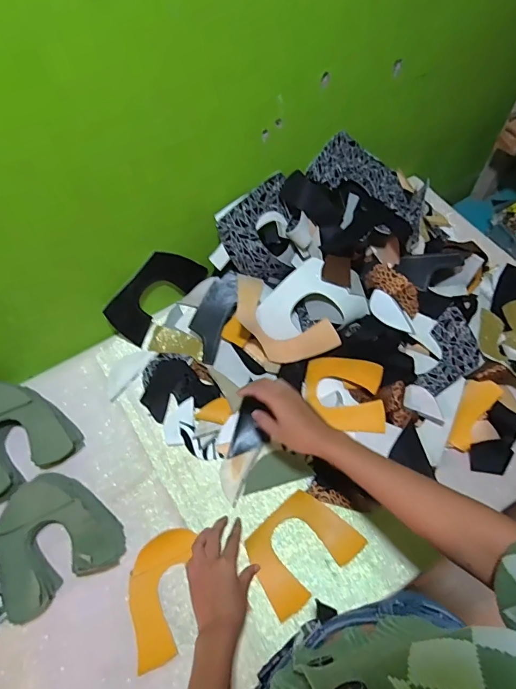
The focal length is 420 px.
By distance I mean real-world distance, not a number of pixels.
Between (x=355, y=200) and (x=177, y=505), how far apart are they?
0.58m

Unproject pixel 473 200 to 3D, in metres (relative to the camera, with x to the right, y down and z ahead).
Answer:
(0.551, -0.366, 1.072)

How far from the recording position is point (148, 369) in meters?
0.75

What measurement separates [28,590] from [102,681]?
15.4 centimetres

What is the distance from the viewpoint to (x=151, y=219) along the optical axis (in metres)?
0.69

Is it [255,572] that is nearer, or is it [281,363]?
[255,572]

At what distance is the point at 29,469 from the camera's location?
26.88 inches

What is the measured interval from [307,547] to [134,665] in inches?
10.76

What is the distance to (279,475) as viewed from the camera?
65.5cm

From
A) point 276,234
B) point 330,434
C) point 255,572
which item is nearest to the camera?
point 330,434

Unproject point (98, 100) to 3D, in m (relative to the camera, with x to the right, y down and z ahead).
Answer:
(-0.209, -0.321, 0.561)

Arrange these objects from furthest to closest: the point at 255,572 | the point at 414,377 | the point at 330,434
the point at 414,377, the point at 255,572, the point at 330,434

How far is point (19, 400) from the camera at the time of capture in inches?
26.81

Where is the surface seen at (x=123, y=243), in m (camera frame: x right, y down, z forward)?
(-0.215, -0.161, 0.677)

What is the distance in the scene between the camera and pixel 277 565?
0.59 meters

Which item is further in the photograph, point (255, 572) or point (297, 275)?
point (297, 275)

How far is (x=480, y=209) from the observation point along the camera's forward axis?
1059 mm

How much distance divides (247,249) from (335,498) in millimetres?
421

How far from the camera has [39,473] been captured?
0.68 m

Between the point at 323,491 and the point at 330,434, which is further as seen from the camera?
the point at 323,491

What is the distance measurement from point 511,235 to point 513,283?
0.818 feet

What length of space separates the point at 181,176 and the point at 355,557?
0.63 meters

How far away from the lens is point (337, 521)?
615 mm
